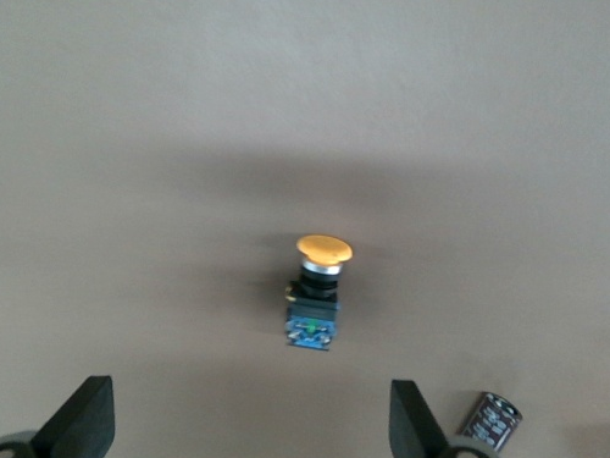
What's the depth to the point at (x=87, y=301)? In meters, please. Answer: 0.37 meters
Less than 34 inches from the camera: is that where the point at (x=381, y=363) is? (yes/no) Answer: Yes
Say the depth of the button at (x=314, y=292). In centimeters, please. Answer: 34 centimeters
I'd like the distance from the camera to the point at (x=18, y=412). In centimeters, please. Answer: 39 centimeters
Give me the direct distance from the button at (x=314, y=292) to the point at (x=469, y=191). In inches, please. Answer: 5 inches
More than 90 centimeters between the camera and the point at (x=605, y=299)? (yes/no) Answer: No
